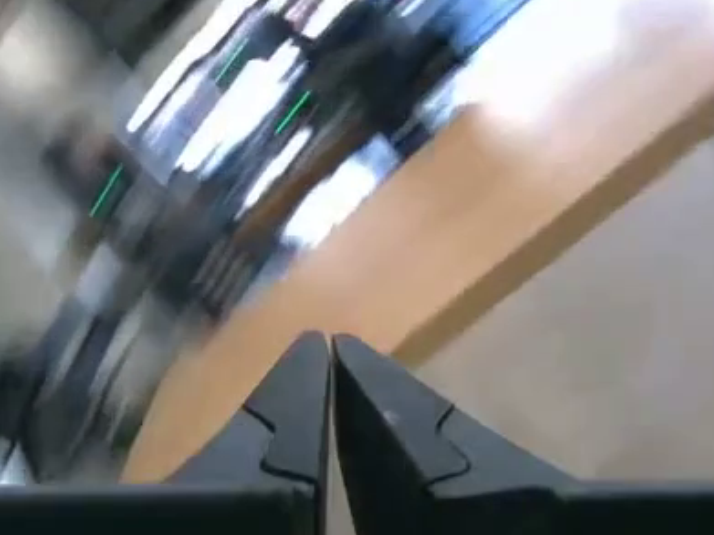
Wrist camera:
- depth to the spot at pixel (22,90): 3.04 metres
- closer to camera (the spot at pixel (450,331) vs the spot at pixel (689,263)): The spot at pixel (450,331)
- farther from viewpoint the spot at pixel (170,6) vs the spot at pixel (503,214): The spot at pixel (170,6)
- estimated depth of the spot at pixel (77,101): 3.07 metres
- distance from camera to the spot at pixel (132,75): 3.07 metres
